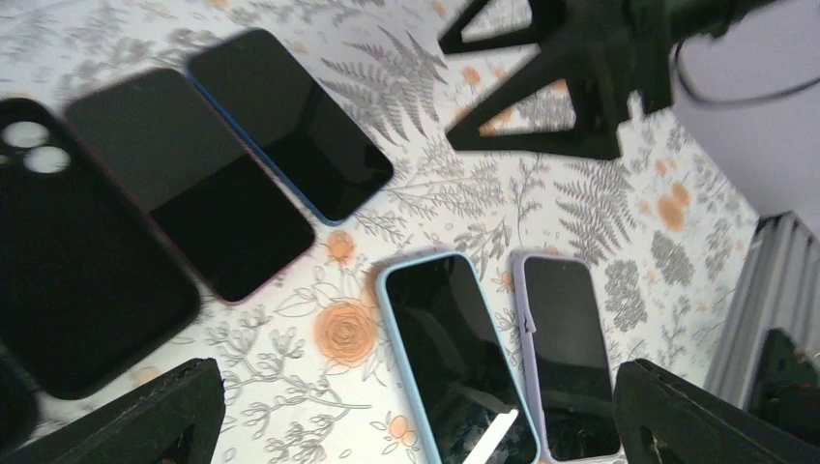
Input: How big is the gap between the gripper tips and the dark phone at (189, 173), in inches? A rough figure will do.
Output: Estimated at 8 inches.
Input: how much to nudge the hand left or right for the black phone case at (101, 295)
In inches, please. A rough figure will do.
Output: It comes to 6 inches left.
